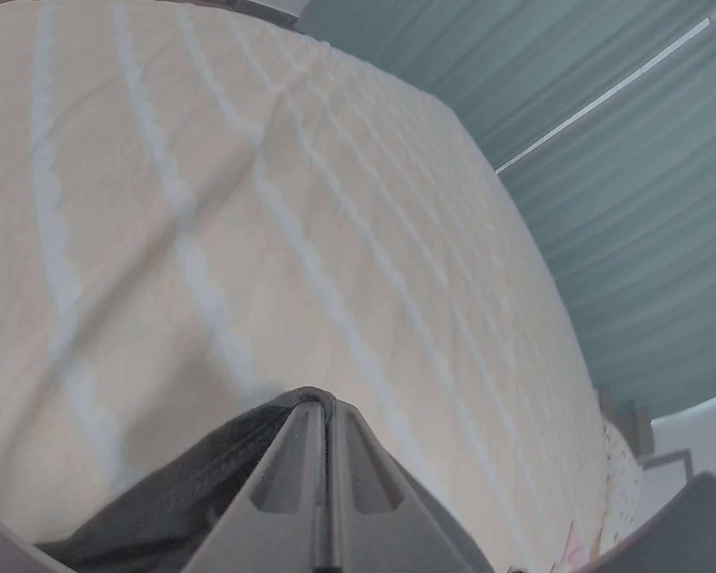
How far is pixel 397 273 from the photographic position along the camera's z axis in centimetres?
25.5

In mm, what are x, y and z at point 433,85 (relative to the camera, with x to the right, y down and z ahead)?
(425, -1040, 1203)

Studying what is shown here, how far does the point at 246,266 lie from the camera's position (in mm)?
157

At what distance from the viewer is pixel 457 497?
8.20 inches

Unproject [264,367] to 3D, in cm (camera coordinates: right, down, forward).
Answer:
(-5.1, 4.6, 14.4)

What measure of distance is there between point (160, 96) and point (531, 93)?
4.763ft

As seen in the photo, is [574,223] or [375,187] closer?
[375,187]

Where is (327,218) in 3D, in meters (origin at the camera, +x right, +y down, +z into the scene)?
(-0.025, -0.056, 0.220)

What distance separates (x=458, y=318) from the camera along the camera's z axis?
304mm

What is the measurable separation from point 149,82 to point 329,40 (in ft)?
6.178

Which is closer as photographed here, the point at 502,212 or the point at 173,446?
the point at 173,446

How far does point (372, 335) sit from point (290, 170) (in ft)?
0.492

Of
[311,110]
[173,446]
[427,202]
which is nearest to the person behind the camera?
[173,446]

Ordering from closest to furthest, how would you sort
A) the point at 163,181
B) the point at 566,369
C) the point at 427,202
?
1. the point at 163,181
2. the point at 427,202
3. the point at 566,369

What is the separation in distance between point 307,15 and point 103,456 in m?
2.320

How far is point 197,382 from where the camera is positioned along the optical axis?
117 mm

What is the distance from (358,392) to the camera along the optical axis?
0.180m

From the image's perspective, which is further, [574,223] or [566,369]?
[574,223]

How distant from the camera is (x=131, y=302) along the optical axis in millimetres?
106

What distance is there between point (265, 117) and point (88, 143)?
0.152 metres

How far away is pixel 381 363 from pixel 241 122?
22.7cm

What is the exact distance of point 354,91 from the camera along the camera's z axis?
37.8 centimetres

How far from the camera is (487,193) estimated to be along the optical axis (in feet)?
2.216
